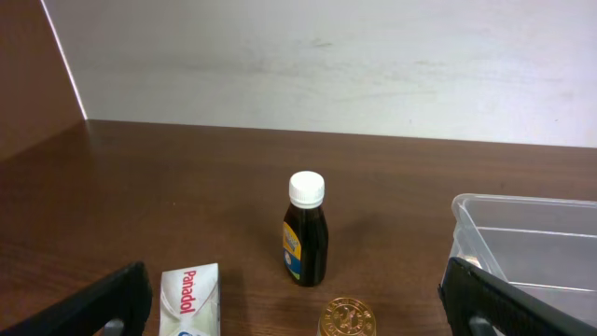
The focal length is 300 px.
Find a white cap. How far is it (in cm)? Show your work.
Location: (308, 186)
Edge pixels: (306, 171), (306, 208)
Size in the image = 208 - 171 = 37 px
Physical size ≈ 3.3 cm
Distance = focal length × physical size / size in the image = 300 × 3.3 / 37 = 26.8 cm
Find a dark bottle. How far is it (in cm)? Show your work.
Location: (305, 227)
Edge pixels: (283, 229), (326, 229)
Size in the image = 326 - 283 = 43 px
Physical size ≈ 4.0 cm
Distance = focal length × physical size / size in the image = 300 × 4.0 / 43 = 27.9 cm
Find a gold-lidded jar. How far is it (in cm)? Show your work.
Location: (347, 318)
Edge pixels: (320, 316), (374, 316)
Size in the image = 374 - 320 = 54 px
Physical size ≈ 3.8 cm
Distance = focal length × physical size / size in the image = 300 × 3.8 / 54 = 21.1 cm
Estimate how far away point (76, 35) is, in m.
0.602
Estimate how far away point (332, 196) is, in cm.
43.1
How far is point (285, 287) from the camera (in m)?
0.295
